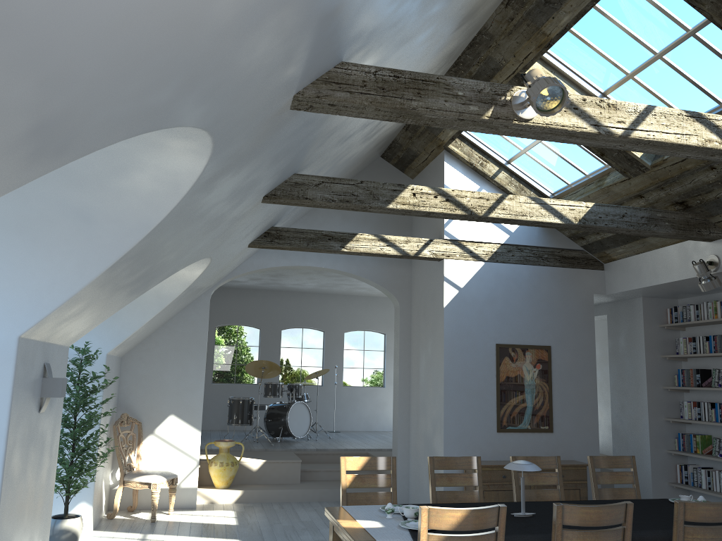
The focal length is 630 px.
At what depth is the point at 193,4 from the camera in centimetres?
181

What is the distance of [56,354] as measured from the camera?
14.7 feet

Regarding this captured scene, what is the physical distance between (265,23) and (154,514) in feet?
20.3

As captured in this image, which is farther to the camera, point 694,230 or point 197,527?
point 197,527

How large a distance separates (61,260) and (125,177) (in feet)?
2.27

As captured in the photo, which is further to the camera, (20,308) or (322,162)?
(322,162)

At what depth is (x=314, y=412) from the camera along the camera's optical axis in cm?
1331

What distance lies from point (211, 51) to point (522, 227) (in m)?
6.33

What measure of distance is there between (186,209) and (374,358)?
1048 centimetres

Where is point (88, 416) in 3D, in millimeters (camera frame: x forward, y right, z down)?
(5771, -2515, 1350)

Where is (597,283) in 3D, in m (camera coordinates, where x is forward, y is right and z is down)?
(8.06, 3.05, 0.17)

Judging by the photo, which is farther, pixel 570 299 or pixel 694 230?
pixel 570 299

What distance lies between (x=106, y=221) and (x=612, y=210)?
4555 millimetres

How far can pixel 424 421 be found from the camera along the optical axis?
7.92 meters

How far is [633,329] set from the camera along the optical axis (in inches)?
327

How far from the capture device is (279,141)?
3954 mm

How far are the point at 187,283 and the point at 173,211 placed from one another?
3131mm

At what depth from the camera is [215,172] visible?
3.53 m

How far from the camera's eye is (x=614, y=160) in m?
6.25

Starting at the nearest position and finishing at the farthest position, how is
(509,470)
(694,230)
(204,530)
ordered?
1. (694,230)
2. (204,530)
3. (509,470)

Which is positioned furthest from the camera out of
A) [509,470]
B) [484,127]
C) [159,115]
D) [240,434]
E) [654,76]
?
[240,434]

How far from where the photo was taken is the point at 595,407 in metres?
7.77

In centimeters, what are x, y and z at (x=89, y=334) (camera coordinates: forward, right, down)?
(662, -288, 68)
